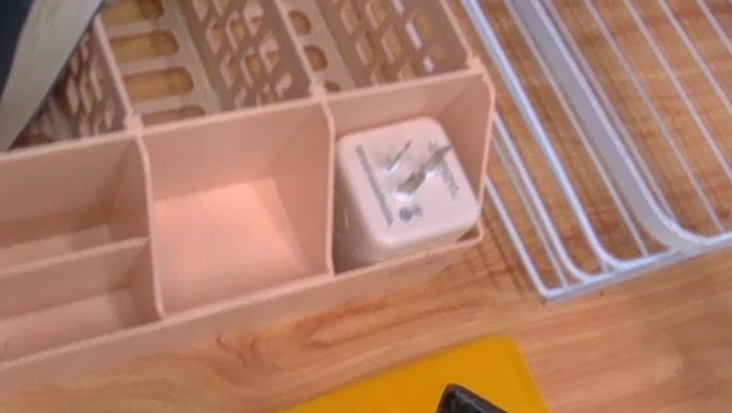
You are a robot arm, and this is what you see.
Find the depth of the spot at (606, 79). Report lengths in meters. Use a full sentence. Seen from the camera, the spot at (606, 79) lies at a depth of 0.560 meters.
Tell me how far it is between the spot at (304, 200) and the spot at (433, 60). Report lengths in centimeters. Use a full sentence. The distance separating the spot at (304, 200) and the spot at (433, 60) is roughly 9.5 centimeters.
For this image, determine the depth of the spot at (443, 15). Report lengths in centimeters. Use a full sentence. From where the picture was taken, the spot at (443, 15) is about 39.9 centimeters away.
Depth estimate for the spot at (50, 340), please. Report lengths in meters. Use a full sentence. From where the picture was taken, the spot at (50, 340) is about 0.329 meters away.
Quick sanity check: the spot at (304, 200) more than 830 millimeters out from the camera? No.
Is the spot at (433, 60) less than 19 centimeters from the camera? No.
